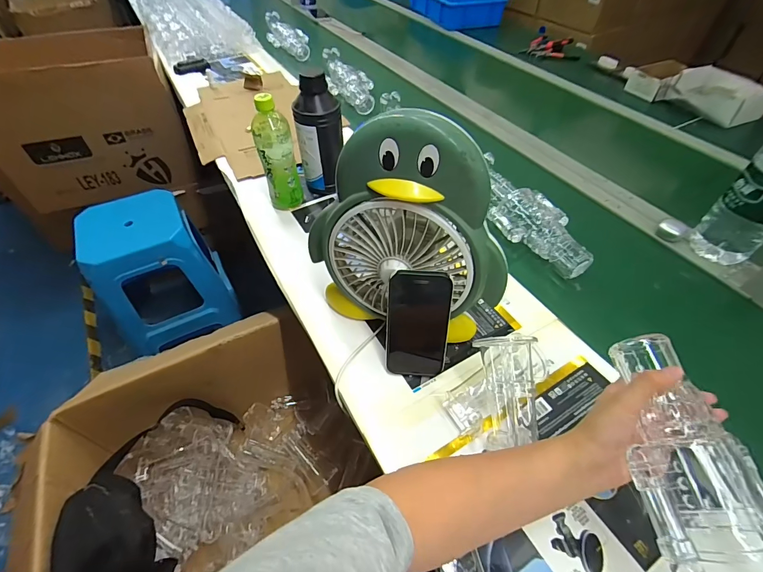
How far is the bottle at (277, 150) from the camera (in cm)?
66.7
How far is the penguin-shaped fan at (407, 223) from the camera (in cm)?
45.9
